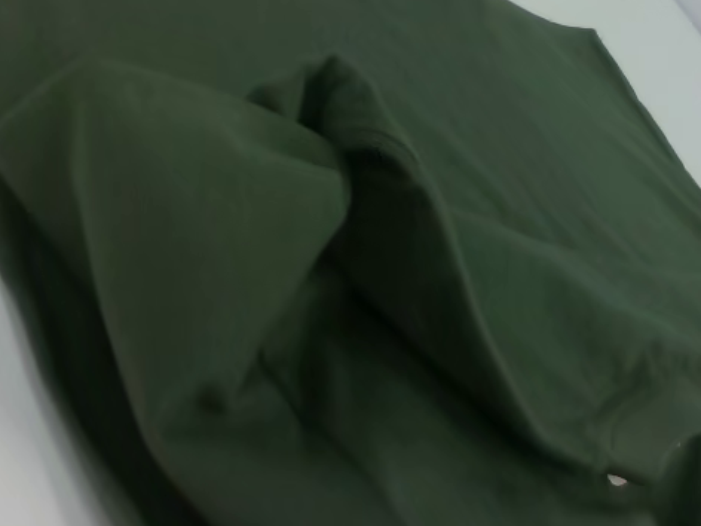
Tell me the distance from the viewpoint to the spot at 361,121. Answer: About 23.5 cm from the camera.
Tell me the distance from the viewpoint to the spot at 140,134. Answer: About 20.3 cm from the camera.
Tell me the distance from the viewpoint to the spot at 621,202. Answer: About 51.7 cm from the camera.
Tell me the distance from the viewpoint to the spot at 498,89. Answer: About 50.9 cm from the camera.
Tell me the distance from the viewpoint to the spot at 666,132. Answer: About 67.7 cm from the camera.
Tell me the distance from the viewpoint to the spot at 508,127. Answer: About 48.5 cm from the camera.
